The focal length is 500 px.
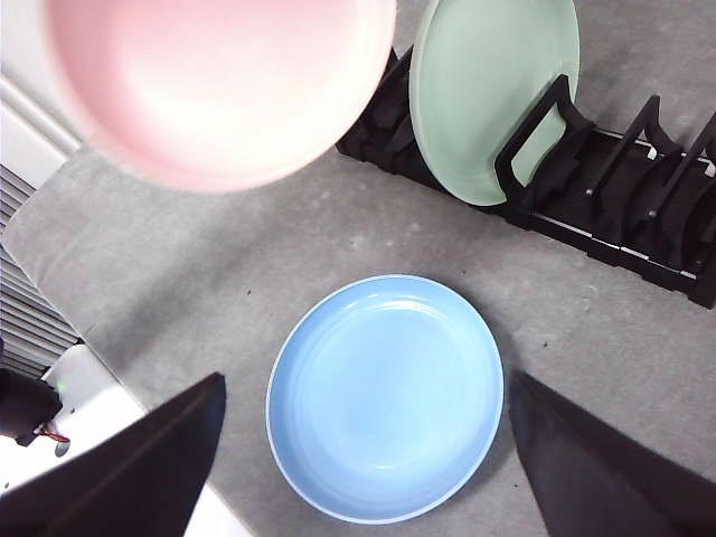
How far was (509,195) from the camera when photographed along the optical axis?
43.8cm

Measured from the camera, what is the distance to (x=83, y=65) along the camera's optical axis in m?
0.275

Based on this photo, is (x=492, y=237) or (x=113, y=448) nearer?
(x=113, y=448)

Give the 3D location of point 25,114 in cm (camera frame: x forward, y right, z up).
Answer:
(131.2, -88.7, 39.6)

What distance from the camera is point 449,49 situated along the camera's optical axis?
385mm

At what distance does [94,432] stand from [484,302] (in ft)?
1.334

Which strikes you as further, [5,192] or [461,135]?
[5,192]

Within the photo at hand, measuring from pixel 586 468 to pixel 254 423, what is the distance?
408mm

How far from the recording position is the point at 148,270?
0.607 m

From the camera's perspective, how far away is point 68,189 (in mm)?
759

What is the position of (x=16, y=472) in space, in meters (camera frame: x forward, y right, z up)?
(0.518, -0.361, -0.212)

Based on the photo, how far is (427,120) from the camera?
378mm

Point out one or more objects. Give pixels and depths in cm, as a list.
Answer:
- green plate (493, 91): 43.5 cm
- blue plate (387, 396): 41.1 cm
- rack (628, 213): 40.5 cm

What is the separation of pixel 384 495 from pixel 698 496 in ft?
1.084

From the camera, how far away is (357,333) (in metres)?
0.444

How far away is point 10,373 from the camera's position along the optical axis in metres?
0.508

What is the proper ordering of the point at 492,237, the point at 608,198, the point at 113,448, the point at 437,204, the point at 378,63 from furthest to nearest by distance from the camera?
the point at 437,204 → the point at 492,237 → the point at 608,198 → the point at 378,63 → the point at 113,448

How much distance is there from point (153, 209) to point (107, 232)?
2.82 inches
